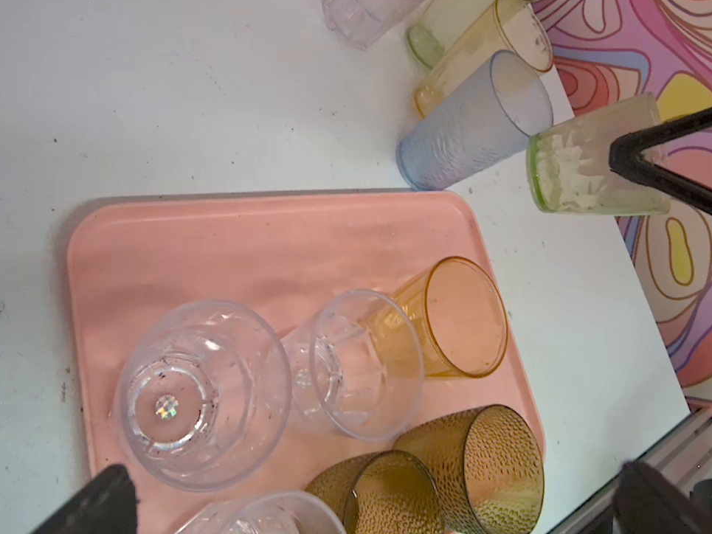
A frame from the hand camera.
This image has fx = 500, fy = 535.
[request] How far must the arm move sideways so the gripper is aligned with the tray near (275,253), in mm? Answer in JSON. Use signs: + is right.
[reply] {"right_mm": -77}
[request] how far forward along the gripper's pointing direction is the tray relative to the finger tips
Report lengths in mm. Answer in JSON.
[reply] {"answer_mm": 270}
